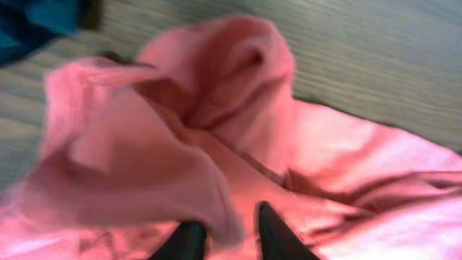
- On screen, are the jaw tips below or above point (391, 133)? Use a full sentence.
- In the camera image, the jaw tips are below point (391, 133).
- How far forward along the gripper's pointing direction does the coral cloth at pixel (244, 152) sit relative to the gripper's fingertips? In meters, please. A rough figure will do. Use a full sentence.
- The approach-axis offset between the TCP and the coral cloth at pixel (244, 152) is 0.06 m.
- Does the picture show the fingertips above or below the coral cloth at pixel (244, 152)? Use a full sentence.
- In the picture, the fingertips are below the coral cloth at pixel (244, 152).
